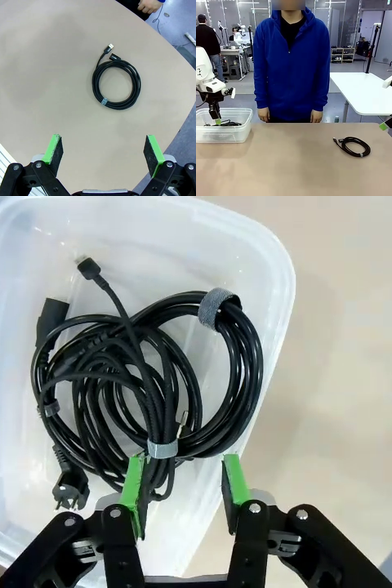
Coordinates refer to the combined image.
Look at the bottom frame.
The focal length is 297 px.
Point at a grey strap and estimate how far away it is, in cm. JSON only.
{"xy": [207, 311], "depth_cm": 15.1}
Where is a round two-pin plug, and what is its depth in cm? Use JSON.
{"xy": [68, 490], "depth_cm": 26.2}
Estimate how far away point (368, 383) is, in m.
0.270
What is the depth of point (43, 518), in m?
0.304
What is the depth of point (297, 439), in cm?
29.3
